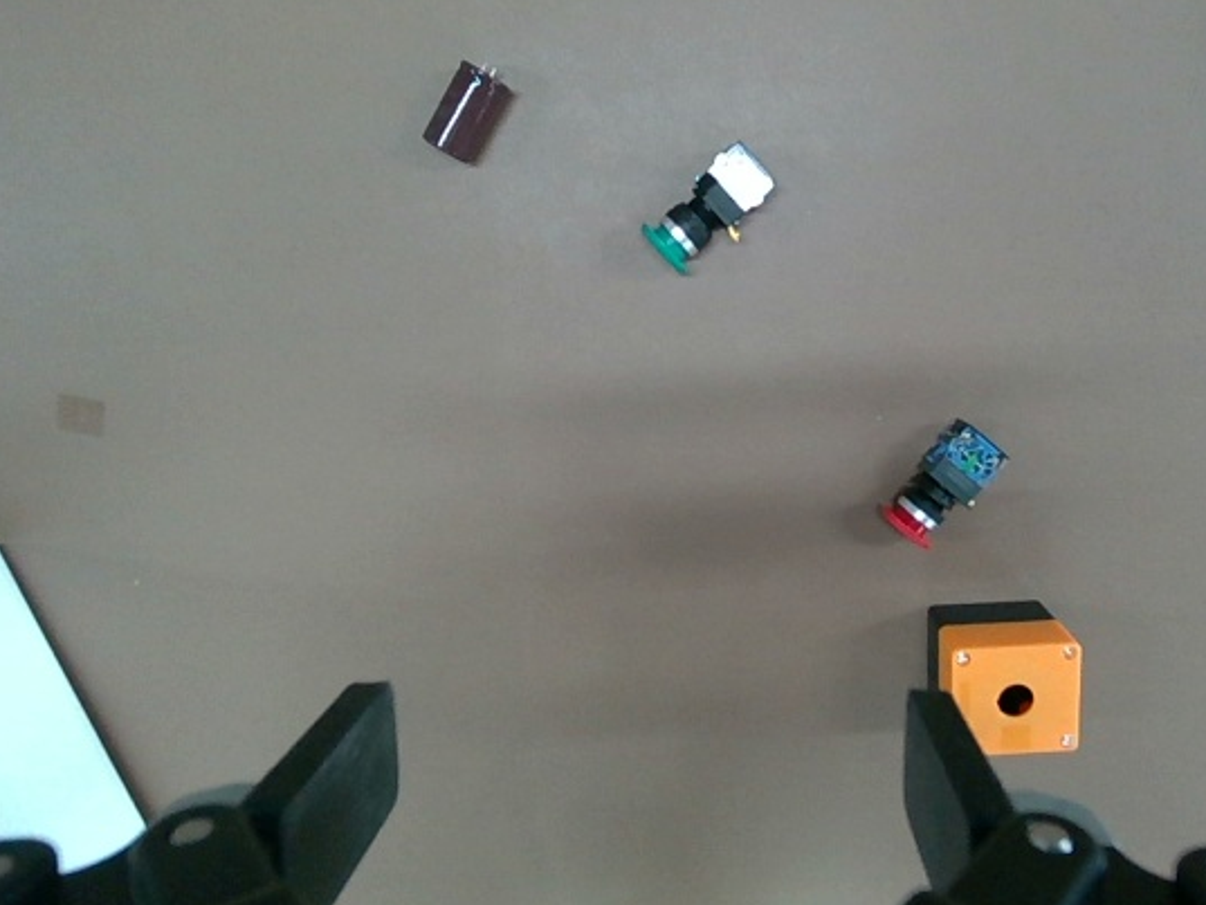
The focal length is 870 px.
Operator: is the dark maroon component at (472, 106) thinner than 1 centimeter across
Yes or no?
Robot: no
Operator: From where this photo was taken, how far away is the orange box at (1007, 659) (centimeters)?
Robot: about 51.2 centimeters
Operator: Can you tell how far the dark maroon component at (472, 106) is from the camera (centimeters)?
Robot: about 49.5 centimeters
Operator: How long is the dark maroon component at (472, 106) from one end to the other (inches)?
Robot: about 2.1 inches
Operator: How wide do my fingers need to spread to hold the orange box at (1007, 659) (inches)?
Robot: about 3.4 inches
